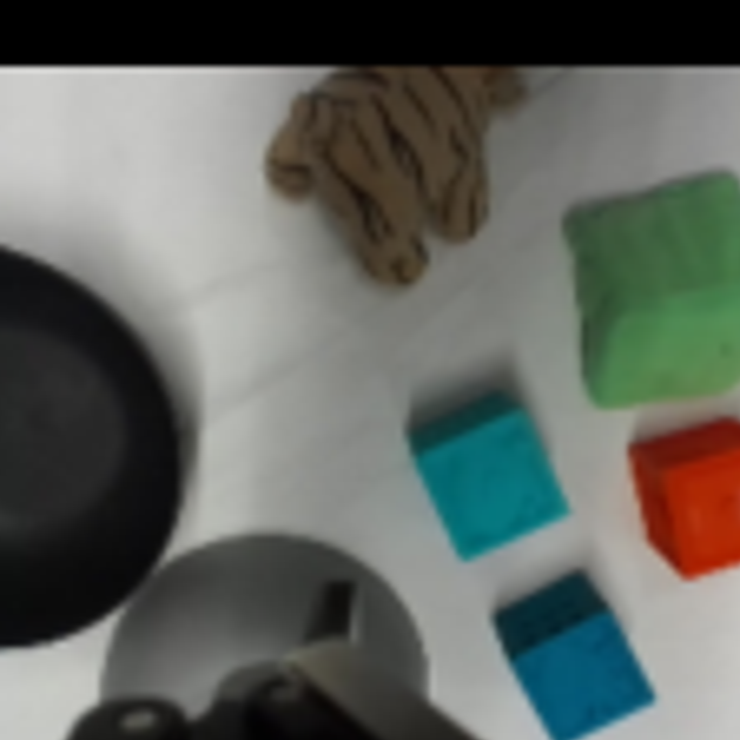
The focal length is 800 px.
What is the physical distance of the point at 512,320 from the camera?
1.321 feet

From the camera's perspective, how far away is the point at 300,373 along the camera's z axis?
1.322 feet

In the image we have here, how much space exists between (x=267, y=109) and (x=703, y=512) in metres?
0.275

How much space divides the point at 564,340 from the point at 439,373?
65mm

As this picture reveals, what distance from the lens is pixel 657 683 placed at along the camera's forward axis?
0.422m

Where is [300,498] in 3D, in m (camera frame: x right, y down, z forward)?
(-0.036, 0.067, 0.409)

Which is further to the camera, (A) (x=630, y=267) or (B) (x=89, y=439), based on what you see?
(B) (x=89, y=439)

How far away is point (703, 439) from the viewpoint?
388 millimetres

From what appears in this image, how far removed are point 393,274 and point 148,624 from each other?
8.17 inches

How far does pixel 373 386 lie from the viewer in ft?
1.326

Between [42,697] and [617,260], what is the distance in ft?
1.205

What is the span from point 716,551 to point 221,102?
310 mm

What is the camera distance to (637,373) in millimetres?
373

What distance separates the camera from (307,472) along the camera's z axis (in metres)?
0.408

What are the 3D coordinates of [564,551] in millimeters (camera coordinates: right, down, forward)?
(105, 97, 414)

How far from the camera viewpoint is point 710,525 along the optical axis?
0.362 meters

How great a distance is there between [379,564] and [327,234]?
0.169 m

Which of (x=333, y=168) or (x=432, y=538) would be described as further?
(x=432, y=538)

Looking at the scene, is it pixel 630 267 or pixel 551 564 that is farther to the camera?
pixel 551 564

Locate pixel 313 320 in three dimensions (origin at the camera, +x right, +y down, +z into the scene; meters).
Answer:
(-0.027, -0.023, 0.401)

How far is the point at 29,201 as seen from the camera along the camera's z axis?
15.50 inches
